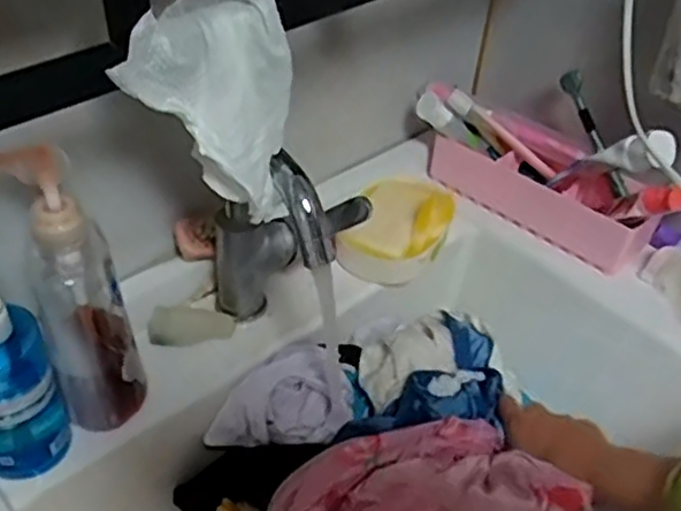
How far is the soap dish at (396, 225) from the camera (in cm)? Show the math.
Opposite edges: (429, 181), (368, 282)
Physical span: about 12.0 cm
Span in the image = sqrt((429 - 368)^2 + (282 - 181)^2) = 118 px
Focal length: about 750 px
Depth = focal length * physical span / span in the image = 750 * 12.0 / 118 = 76.3 cm
